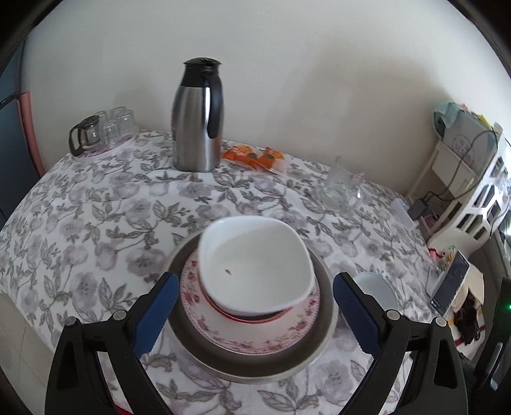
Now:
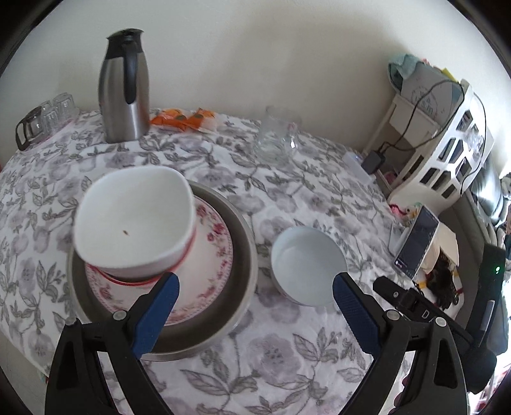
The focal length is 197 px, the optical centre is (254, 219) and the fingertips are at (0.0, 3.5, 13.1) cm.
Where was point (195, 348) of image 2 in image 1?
[281, 374]
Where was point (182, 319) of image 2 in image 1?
[281, 349]
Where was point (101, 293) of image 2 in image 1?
[199, 325]
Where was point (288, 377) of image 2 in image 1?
[343, 396]
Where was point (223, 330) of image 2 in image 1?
[306, 361]
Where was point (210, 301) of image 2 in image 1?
[303, 334]
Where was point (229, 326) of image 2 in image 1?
[311, 358]
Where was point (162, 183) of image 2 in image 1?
[275, 235]
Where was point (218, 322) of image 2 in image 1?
[303, 353]
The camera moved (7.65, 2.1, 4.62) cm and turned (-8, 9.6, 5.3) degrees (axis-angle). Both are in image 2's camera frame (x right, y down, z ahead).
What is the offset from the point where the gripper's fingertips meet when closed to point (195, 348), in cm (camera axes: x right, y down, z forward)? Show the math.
Same point in image 1: (281, 374)
Lens distortion: too large to triangulate
Depth ≈ 14.2 cm
Right of the camera ≈ -5.2 cm
Down from the camera ≈ 11.5 cm
From the fingertips = (right, down, depth) - fingertips = (-5.2, 11.5, 14.2) - (0.0, 3.5, 13.1) = (-5.2, 8.0, 1.1) cm
Would the fingertips close on that exact spot? no
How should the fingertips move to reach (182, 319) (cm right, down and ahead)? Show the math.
Same point in image 1: (281, 349)
Lens distortion: too large to triangulate
Depth ≈ 15.7 cm
Right of the camera ≈ -6.7 cm
Down from the camera ≈ 9.3 cm
From the fingertips = (right, down, depth) - fingertips = (-6.7, 9.3, 15.7) - (0.0, 3.5, 13.1) = (-6.7, 5.8, 2.6) cm
Would the fingertips close on that exact spot? no
